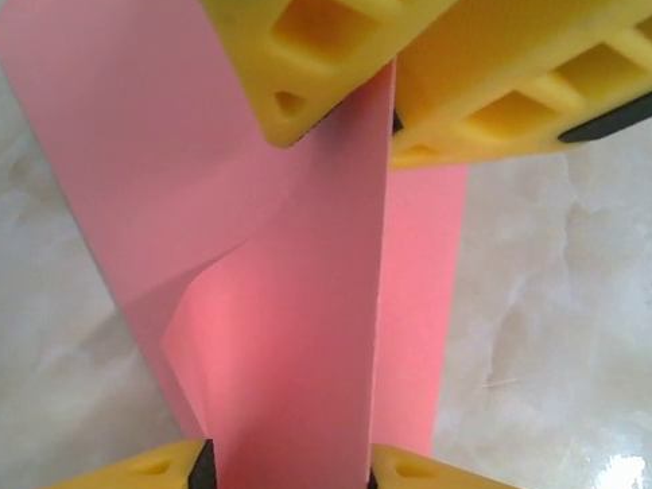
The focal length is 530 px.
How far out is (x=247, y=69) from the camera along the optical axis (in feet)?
0.212

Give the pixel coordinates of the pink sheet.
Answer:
(302, 394)

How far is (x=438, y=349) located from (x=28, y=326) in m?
0.096

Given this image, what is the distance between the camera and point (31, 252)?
123mm

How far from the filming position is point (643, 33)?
0.066 metres

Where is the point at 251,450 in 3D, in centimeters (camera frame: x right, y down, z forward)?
(-1.5, 4.3, 10.6)

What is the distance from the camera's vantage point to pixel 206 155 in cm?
14.0

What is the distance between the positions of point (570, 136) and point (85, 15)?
0.140 metres

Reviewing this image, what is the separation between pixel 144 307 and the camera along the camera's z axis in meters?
0.121

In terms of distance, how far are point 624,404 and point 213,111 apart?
0.126 m

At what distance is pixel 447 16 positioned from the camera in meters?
0.068

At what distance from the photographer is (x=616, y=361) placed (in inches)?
5.15

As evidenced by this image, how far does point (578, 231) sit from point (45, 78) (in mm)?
151

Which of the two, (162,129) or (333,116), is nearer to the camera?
(333,116)

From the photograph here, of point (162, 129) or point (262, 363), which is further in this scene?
point (162, 129)

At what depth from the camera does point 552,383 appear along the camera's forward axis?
4.97 inches

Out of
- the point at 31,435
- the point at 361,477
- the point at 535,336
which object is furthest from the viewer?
the point at 535,336

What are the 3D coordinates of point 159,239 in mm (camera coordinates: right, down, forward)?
(-41, -1, 129)
